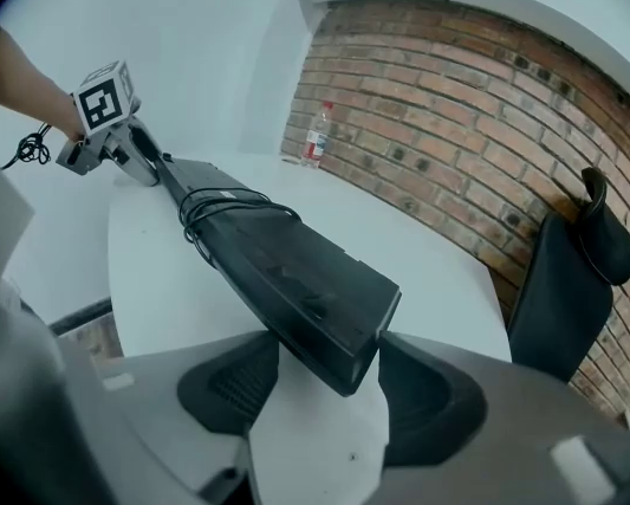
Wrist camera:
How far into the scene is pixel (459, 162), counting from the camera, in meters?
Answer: 0.352 meters, roughly.
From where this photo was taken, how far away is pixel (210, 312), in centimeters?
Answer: Estimated at 12.9 centimeters.
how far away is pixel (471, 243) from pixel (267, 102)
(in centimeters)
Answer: 85.1 centimeters
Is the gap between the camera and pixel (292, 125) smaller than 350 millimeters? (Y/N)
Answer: N
